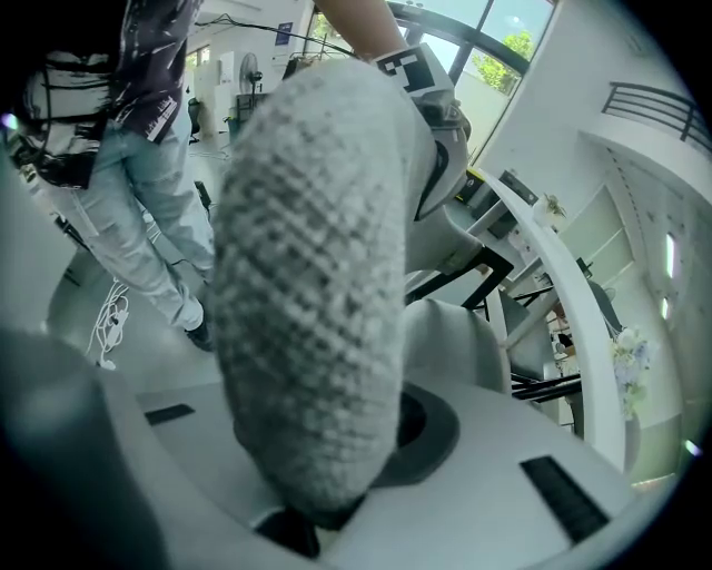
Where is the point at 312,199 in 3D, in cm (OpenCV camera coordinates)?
(-3.3, -6.3, 12.1)

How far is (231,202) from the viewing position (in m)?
0.119

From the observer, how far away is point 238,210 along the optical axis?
0.120 m

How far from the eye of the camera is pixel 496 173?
2.136m

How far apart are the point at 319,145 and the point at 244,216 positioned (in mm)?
87

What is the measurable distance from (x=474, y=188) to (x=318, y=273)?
335.3 centimetres

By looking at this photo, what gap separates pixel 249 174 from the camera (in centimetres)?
11.6

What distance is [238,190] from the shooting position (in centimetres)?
11.8

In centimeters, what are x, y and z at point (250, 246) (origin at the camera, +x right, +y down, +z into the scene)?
(-8.3, -2.7, 12.2)

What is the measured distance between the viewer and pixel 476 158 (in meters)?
2.239

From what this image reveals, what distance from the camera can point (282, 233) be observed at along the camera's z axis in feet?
0.399

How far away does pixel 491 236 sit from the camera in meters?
2.120

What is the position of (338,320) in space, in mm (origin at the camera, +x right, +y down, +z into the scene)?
(-12, 30, 124)

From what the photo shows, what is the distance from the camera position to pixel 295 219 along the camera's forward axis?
0.122 m

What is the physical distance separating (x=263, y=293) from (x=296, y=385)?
0.080 meters
